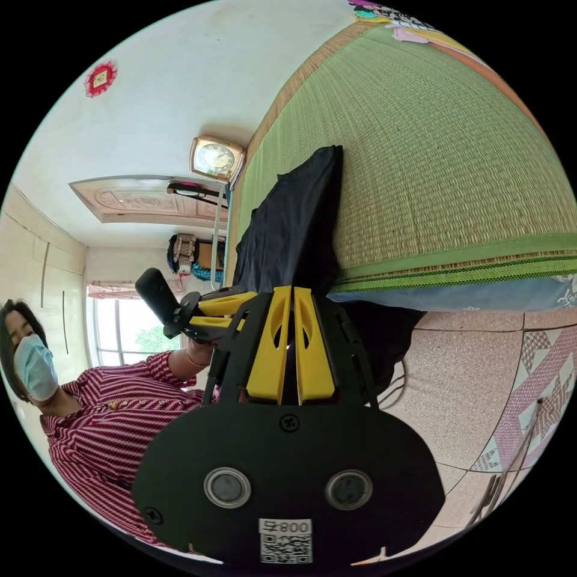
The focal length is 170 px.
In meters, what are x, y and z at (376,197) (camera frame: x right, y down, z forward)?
(0.120, -0.137, 0.202)

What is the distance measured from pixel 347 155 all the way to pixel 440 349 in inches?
30.64

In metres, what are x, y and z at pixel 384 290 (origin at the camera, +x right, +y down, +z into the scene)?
(0.112, -0.004, 0.189)

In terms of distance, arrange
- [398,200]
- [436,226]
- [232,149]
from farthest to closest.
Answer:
[232,149] > [398,200] > [436,226]

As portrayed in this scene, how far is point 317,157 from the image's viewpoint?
28.7 centimetres

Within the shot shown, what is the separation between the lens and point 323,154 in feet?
0.875

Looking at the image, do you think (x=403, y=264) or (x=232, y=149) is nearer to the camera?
(x=403, y=264)

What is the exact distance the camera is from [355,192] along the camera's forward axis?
235mm

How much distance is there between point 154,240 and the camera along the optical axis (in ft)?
7.742

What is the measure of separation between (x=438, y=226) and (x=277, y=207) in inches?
16.73

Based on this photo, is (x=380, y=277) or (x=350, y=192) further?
(x=350, y=192)

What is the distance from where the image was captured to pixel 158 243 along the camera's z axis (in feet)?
8.118

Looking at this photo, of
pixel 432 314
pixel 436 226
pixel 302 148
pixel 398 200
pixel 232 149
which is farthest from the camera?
pixel 232 149

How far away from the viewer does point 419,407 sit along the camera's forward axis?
1.865 feet

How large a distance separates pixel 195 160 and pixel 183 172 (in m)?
0.256

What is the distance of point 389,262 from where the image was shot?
7.25 inches

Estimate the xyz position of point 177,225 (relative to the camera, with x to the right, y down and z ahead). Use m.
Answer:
(-1.672, -0.988, 2.017)

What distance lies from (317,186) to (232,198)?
126.4 cm

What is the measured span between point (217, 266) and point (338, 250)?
275.6 cm

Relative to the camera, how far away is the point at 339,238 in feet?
0.852

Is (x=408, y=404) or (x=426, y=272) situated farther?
(x=408, y=404)

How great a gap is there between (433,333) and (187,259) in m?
2.913

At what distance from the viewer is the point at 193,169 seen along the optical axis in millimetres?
1042
